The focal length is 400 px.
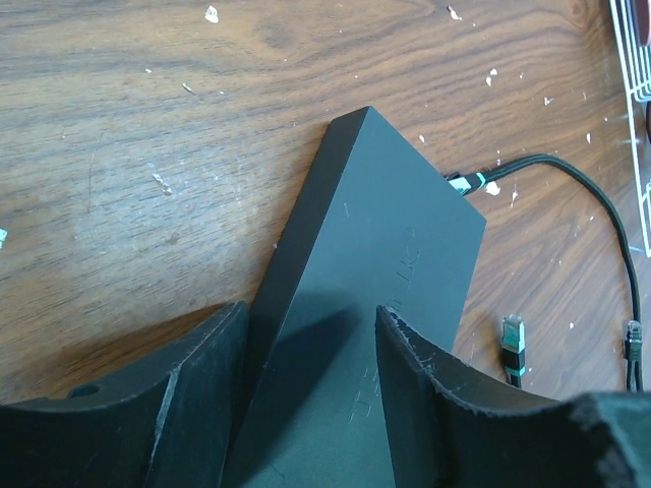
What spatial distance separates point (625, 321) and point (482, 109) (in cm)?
34.5

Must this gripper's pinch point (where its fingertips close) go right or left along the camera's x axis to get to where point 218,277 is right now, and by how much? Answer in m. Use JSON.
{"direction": "left", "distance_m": 0.034}

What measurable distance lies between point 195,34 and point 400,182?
0.097 m

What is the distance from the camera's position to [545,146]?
0.318 metres

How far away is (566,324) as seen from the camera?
343 millimetres

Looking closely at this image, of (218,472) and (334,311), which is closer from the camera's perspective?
(218,472)

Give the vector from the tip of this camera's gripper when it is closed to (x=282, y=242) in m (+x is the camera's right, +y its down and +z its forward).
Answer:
(-0.012, -0.026, 0.013)

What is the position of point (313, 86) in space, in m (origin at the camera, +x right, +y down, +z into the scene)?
(-0.008, -0.071, 0.175)

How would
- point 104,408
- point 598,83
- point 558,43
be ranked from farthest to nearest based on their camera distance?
point 598,83 → point 558,43 → point 104,408

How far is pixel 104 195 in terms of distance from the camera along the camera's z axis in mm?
124

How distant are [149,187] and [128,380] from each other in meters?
0.075

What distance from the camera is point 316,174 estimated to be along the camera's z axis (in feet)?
0.543

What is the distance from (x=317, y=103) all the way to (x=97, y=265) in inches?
4.36

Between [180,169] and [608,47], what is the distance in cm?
47.5

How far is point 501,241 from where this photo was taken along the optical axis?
0.902 feet

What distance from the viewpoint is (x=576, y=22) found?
35.9 centimetres

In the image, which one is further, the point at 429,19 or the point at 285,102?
the point at 429,19

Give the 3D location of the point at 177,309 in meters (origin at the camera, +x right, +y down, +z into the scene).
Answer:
(-0.054, 0.022, 0.138)

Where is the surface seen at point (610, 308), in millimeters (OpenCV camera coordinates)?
(295, 65, 415)

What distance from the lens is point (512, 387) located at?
0.076m

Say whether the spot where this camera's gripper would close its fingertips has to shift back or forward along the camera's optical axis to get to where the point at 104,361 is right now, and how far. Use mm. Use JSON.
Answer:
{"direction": "back", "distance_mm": 24}

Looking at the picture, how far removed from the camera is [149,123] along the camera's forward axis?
13.3 centimetres

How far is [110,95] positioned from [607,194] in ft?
1.498

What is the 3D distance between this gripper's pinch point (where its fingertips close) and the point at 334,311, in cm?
0.9

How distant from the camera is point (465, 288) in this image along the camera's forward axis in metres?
0.203

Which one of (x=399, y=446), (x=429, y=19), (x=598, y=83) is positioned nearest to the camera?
(x=399, y=446)
